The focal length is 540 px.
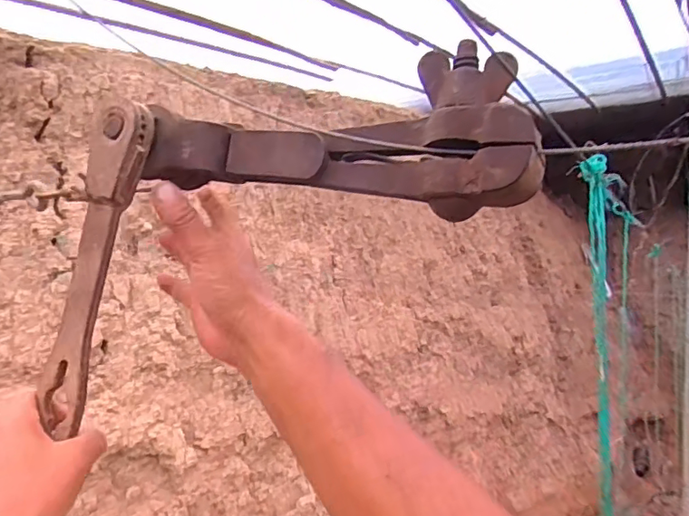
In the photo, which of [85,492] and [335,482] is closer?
[335,482]

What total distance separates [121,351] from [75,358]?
2.41m

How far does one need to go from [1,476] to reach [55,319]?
2.35m

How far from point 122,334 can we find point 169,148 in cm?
248.5

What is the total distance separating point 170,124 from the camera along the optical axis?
405 mm

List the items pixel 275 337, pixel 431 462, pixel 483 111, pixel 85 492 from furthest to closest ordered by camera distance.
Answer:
1. pixel 85 492
2. pixel 275 337
3. pixel 431 462
4. pixel 483 111

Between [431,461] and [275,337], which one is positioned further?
[275,337]

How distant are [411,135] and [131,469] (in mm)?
2537

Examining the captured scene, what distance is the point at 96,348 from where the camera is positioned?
2.50 meters

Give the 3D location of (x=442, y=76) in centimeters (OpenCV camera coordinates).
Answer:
(5.9, -10.8, 32.3)

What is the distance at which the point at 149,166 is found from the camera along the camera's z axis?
0.41 m

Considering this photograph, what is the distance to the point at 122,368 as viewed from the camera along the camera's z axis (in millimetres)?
2576

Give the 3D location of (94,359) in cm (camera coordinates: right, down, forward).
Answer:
(-119.2, 48.7, 258.1)

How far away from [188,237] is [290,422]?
0.15 metres

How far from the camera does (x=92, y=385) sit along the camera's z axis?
2444mm

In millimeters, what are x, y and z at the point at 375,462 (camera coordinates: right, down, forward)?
(19, 121, 321)

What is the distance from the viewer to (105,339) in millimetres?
2583

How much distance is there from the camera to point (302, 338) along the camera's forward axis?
1.188 feet

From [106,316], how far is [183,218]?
2.50 metres

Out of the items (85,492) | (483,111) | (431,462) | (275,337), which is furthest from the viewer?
(85,492)

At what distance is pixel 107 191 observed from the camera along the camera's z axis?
1.254ft

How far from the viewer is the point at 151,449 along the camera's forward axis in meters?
2.47

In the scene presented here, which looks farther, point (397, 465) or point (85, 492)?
point (85, 492)
